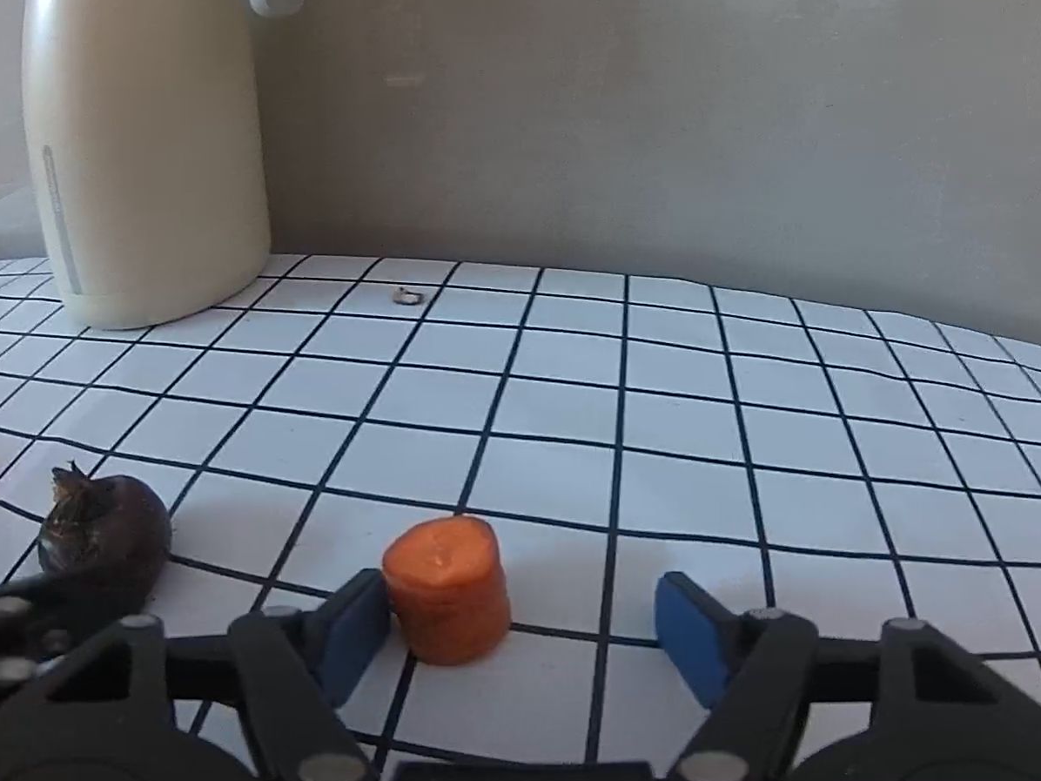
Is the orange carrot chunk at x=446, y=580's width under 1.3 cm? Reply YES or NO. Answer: NO
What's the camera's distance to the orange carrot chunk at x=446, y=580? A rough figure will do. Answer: Estimated at 13 cm.
